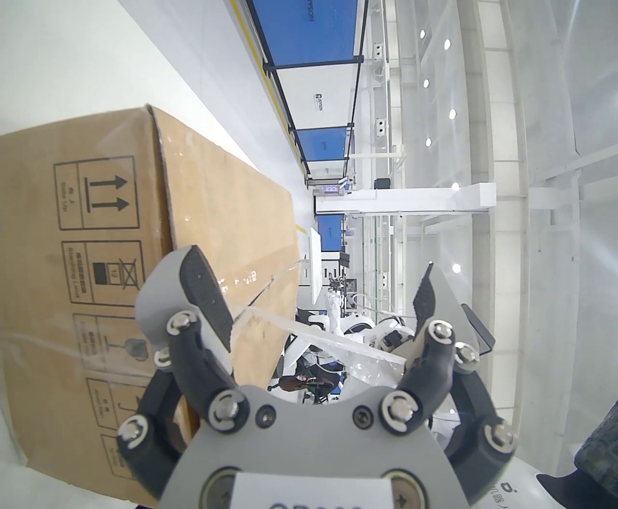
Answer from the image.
Prompt: Does the gap between the lens and the surface at [388, 187] exceed 3 metres?
Response: yes

Prompt: Does the gap between the lens and the surface at [412, 36] exceed 3 metres?
Response: yes

Prompt: Does the gap between the lens and the surface at [473, 207] exceed 4 metres?
Response: yes

Prompt: Does the gap between the lens and the surface at [179, 42] exceed 2 metres?
Response: no

Prompt: Does the gap between the lens and the surface at [290, 355] exceed 1 metre?
Response: yes

Prompt: Does the gap between the lens and the surface at [296, 187] exceed 2 metres?
Response: yes

